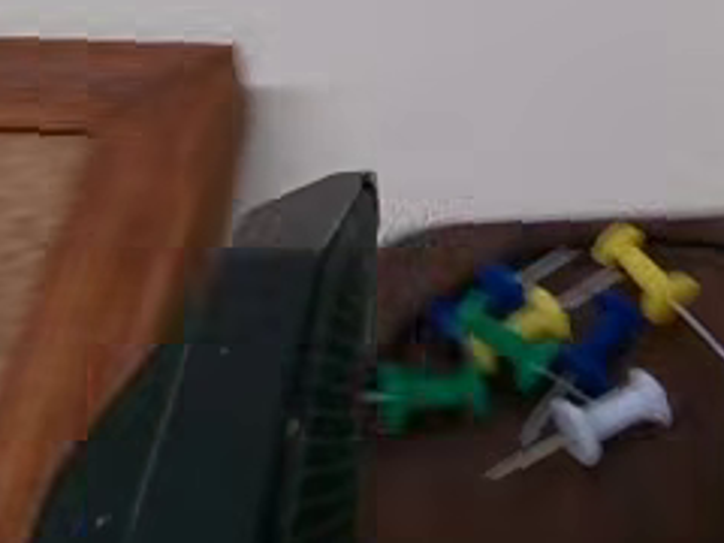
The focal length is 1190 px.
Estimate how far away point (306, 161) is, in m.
0.189
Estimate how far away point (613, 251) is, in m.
0.165
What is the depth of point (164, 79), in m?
0.181
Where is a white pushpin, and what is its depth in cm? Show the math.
Pixel: (583, 426)
Opposite edges: (495, 465), (668, 395)
Apparent size = √((668 − 495)² + (465 − 395)²) = 187 px
Real size ≈ 2.4 cm
Depth = focal length × real size / apparent size = 1190 × 2.4 / 187 = 15.3 cm
